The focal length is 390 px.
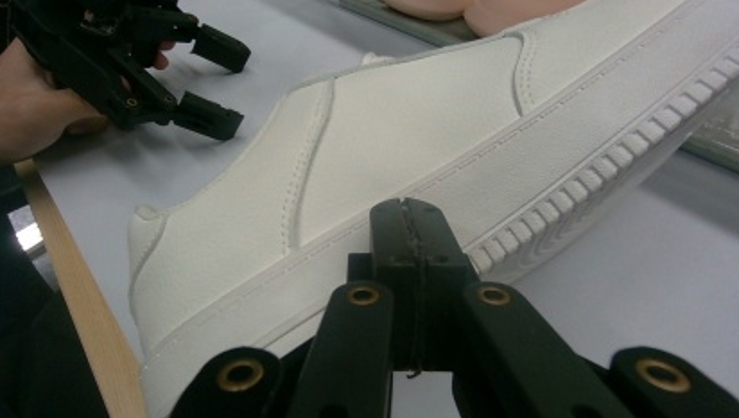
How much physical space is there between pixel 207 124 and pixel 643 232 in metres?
0.262

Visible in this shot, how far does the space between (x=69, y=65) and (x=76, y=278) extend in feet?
0.401

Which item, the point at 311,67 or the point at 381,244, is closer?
the point at 381,244

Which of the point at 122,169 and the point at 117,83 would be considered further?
the point at 122,169

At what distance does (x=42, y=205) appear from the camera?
10.39 inches

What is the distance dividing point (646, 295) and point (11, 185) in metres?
0.422

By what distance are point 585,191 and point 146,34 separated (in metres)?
0.291

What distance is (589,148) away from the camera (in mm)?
128

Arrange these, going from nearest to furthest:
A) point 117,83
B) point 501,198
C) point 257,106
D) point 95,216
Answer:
point 501,198 → point 117,83 → point 95,216 → point 257,106

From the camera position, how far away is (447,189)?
5.21 inches

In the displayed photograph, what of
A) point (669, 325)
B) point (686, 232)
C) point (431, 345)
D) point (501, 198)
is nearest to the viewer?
point (431, 345)

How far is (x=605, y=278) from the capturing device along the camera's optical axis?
18.6 cm

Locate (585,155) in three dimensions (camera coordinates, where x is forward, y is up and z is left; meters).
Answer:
(0.127, 0.018, -0.070)

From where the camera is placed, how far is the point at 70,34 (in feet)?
0.712

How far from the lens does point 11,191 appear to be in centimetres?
29.8

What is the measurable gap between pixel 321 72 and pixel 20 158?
0.701 ft

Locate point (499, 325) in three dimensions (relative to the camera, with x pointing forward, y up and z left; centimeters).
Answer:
(6.3, -1.9, -2.1)

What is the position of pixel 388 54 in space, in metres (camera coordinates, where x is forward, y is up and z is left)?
(0.312, 0.124, -0.015)

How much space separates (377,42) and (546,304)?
0.244 m

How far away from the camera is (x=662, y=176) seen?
0.216 metres

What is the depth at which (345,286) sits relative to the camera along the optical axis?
75 millimetres

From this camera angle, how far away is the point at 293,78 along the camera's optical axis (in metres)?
0.311

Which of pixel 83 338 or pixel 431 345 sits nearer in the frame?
pixel 431 345
